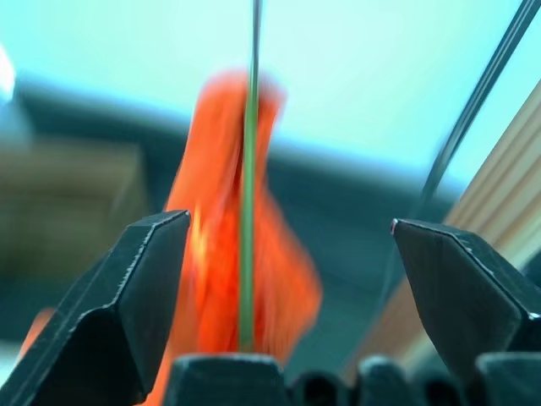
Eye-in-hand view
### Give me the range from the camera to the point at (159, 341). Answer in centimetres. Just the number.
7.5

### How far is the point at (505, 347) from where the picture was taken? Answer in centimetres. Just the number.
6.1

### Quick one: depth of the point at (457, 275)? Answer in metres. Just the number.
0.073

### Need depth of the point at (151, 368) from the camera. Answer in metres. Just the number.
0.071

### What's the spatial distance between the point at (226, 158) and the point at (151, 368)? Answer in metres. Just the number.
0.078

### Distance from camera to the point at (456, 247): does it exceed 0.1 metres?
no

